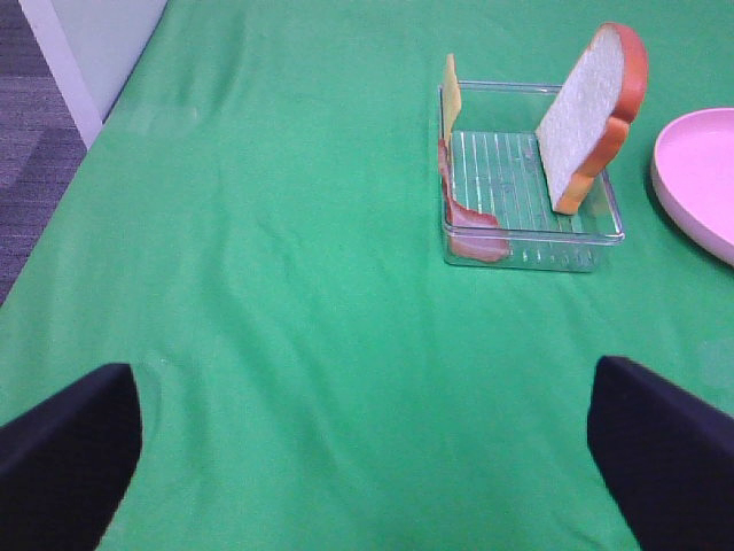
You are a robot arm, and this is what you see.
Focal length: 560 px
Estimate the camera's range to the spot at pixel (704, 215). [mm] 496 mm
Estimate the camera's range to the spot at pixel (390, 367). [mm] 400 mm
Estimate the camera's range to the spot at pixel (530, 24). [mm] 708 mm
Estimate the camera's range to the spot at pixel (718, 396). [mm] 393 mm
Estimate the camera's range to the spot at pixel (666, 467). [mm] 96 mm
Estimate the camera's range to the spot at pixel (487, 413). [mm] 381 mm
